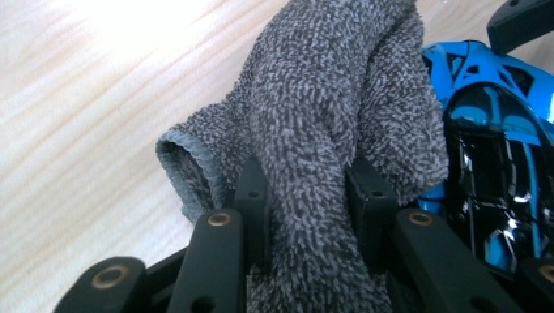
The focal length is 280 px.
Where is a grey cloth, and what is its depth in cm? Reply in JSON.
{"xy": [327, 131], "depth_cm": 8.1}
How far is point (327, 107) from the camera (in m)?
0.08
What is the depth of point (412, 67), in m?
0.10
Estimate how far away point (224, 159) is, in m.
0.10
